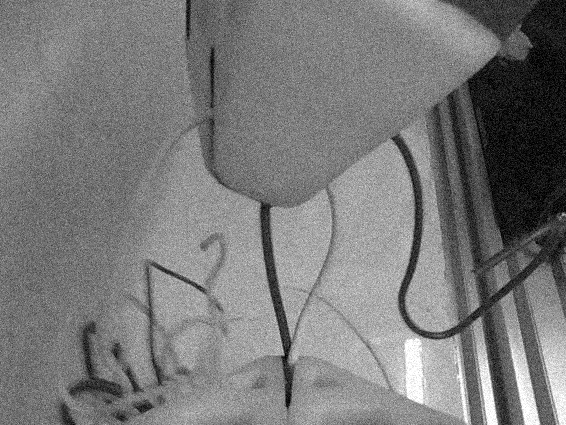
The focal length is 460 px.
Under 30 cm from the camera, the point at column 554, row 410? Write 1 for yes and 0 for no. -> 1
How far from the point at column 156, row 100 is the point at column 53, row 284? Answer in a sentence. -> Going straight from the point at column 53, row 284 to the point at column 156, row 100 covers 15.4 cm.
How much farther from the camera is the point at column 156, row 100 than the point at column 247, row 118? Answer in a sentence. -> Depth-wise, the point at column 156, row 100 exceeds the point at column 247, row 118 by 26.7 cm.
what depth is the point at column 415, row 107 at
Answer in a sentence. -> The depth of the point at column 415, row 107 is 6.2 cm.
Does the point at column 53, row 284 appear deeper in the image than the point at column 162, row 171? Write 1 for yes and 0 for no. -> 0
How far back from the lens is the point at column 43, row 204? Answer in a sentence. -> Measured from the camera, the point at column 43, row 204 is 26.5 cm away.
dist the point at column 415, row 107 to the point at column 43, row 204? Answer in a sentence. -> A straight line from the point at column 415, row 107 to the point at column 43, row 204 would be 25.7 cm long.
